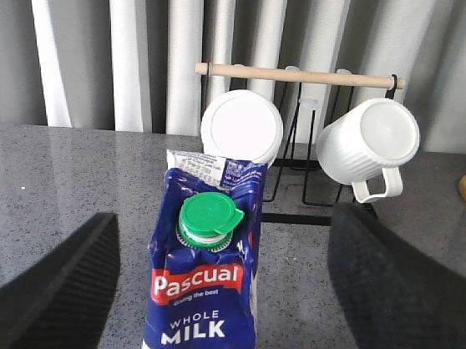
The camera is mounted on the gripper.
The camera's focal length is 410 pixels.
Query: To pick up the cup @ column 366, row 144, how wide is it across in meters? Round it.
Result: 0.11
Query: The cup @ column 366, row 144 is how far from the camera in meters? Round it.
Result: 0.42
